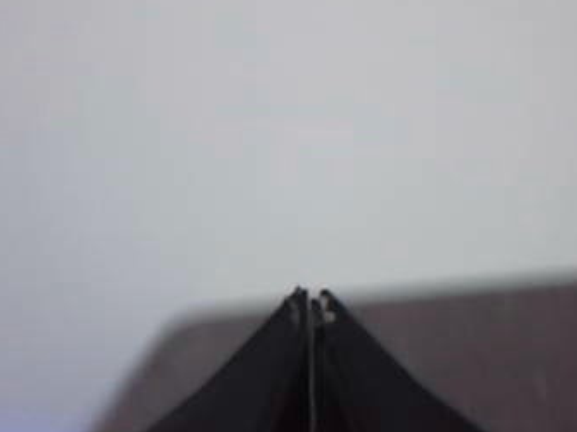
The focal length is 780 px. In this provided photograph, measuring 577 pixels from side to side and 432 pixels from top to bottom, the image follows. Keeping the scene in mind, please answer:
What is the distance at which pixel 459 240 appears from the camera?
0.799 meters

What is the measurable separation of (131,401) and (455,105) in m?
0.414

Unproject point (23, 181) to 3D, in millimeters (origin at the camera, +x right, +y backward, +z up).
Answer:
(-284, -847, 38)

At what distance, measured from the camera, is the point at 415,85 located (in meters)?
0.755

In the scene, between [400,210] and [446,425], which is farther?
[400,210]

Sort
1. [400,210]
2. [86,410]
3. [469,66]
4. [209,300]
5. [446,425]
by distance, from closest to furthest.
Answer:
[446,425], [469,66], [400,210], [209,300], [86,410]

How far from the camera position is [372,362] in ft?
0.342

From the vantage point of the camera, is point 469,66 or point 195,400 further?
point 469,66

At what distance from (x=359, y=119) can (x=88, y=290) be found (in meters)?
0.356

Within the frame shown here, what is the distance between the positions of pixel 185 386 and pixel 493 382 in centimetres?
28.0

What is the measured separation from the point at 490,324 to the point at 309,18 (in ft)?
1.120

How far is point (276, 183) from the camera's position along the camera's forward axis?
2.658 ft

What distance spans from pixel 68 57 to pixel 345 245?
1.131ft

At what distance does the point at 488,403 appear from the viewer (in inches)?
24.90

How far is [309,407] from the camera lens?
122mm

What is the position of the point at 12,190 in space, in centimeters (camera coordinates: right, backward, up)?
(-29.6, -85.2, 2.9)

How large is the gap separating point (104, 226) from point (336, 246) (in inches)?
9.91

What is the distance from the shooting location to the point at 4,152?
839mm

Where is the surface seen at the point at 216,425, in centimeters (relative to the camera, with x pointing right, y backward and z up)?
(-0.8, -8.9, -2.3)

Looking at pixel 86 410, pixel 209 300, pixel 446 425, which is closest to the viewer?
pixel 446 425

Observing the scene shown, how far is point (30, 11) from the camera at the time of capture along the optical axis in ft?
2.584

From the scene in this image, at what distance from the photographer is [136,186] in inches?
32.79

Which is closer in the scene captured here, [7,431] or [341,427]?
[341,427]
